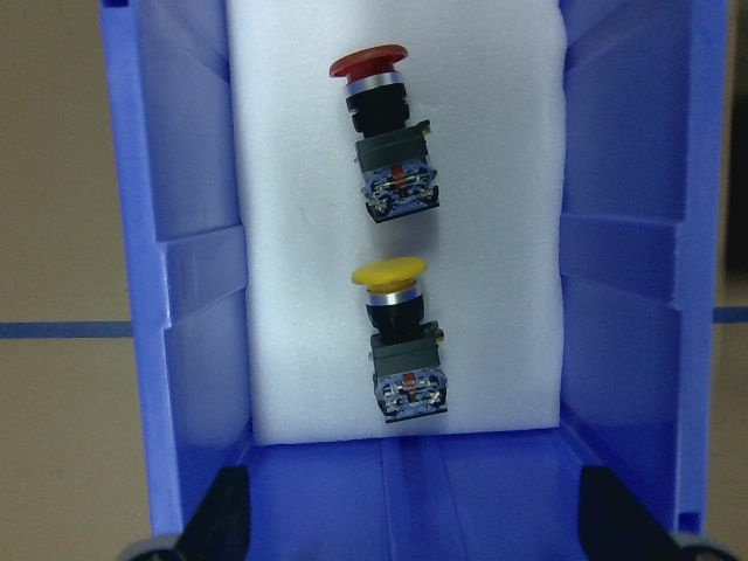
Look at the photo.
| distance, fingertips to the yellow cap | 11.8 cm |
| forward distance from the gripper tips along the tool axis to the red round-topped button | 10.5 cm |
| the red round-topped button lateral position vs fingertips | left by 1.6 cm |
